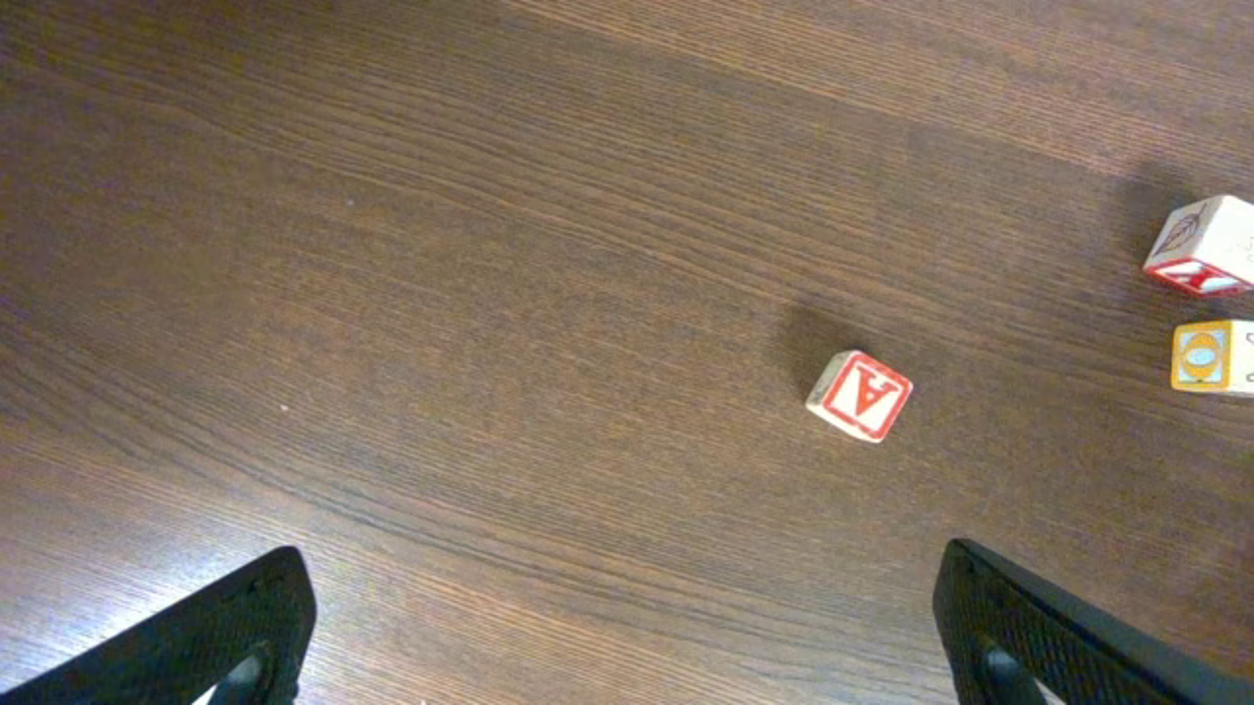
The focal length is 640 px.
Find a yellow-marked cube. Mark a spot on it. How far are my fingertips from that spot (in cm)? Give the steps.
Where the fingertips would meet: at (621, 579), depth ≈ 9.5 cm
Yellow-marked cube: at (1211, 349), depth ≈ 27.2 cm
Forward = object depth - fingertip depth = 27.2 - 9.5 = 17.7 cm
Right of the fingertips ≈ 25.3 cm
Down from the fingertips ≈ -3.6 cm
Straight-line distance = √(forward² + right² + down²) = √(17.7² + 25.3² + (-3.6)²) = 31.1 cm
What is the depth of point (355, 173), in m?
0.32
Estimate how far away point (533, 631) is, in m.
0.30
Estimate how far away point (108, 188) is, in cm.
32.9
